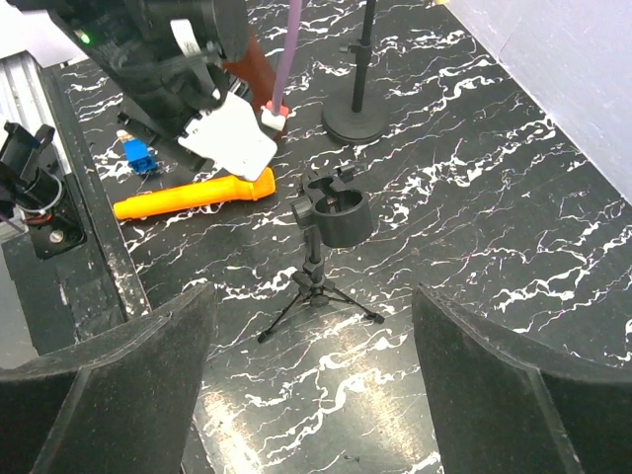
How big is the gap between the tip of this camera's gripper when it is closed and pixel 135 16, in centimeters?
21.8

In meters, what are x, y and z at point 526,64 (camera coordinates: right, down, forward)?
(0.357, -0.299, 0.650)

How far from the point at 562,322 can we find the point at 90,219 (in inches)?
27.43

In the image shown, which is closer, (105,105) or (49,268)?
(49,268)

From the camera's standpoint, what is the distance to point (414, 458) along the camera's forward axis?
1.519 ft

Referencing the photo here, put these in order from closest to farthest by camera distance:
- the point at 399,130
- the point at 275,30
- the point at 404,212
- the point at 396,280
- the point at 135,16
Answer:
the point at 135,16 < the point at 396,280 < the point at 404,212 < the point at 399,130 < the point at 275,30

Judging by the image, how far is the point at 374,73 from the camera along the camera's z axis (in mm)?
684

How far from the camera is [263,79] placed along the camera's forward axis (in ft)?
1.75

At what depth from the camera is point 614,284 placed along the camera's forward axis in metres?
0.54

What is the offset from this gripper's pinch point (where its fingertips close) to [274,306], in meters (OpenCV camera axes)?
(-0.057, 0.070, 0.382)

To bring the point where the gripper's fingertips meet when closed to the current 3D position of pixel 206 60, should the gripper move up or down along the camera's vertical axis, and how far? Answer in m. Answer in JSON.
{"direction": "up", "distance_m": 0.141}

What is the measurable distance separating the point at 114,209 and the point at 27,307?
0.18m

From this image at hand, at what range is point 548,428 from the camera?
0.06 meters

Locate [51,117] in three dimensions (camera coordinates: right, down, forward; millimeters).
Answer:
(-450, -210, 650)

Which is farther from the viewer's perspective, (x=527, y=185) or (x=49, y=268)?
(x=527, y=185)

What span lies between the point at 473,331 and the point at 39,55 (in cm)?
89.7

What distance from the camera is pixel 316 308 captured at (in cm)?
53.0

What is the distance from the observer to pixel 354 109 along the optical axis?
0.62 meters

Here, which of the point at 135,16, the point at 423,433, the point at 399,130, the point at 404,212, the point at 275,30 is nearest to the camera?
the point at 135,16

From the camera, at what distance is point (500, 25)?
663 millimetres

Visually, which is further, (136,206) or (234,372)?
(136,206)

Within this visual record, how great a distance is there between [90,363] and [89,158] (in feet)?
2.15

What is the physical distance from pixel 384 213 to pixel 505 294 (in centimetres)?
20.4

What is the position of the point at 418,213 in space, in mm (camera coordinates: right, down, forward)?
(153, -41, 583)

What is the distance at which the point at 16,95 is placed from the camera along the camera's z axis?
2.185 feet

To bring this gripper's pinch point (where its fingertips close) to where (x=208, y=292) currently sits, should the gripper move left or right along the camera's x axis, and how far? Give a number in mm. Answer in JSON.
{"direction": "left", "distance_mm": 37}

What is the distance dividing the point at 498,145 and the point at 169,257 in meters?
0.54
